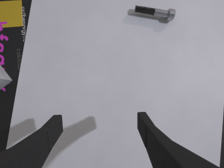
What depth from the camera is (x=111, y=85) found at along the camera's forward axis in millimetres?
216

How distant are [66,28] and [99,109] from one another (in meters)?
0.123

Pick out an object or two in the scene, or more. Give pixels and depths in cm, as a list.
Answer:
- bolt [156,12]: 21.2 cm

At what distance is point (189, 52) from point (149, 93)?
0.085m

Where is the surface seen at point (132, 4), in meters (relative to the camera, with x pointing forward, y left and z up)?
(0.225, -0.029, 0.115)

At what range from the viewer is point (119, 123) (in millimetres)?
212

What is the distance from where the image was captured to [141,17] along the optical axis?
224 millimetres

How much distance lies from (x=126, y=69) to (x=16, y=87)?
0.504 feet

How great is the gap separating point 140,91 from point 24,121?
160 millimetres

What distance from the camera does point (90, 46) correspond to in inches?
8.62

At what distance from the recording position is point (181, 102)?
0.709 ft

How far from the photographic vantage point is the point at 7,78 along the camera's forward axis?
209 millimetres

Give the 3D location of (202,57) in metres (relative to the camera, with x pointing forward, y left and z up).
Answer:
(0.222, -0.129, 0.038)

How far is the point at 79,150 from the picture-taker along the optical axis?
208 mm

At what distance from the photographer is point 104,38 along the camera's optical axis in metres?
0.220
